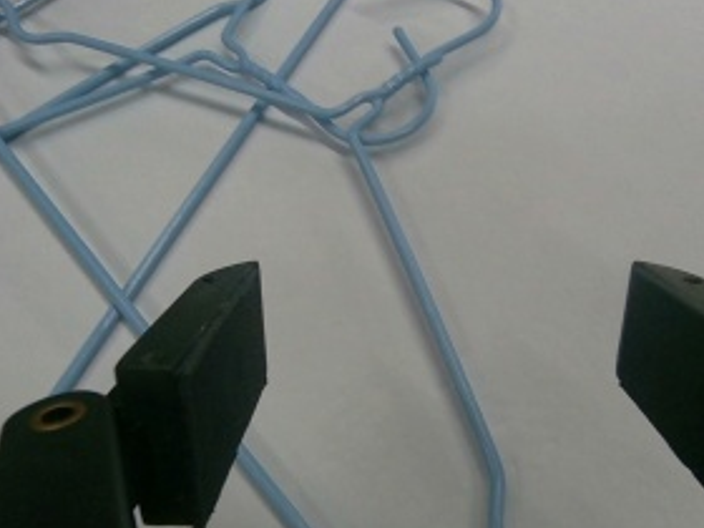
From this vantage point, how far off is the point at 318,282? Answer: That's 19.0cm.
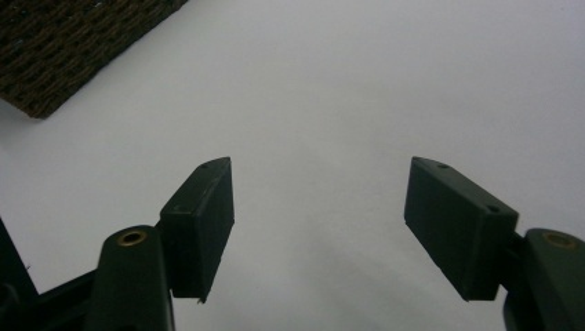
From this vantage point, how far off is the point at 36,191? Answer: That's 25.5cm.
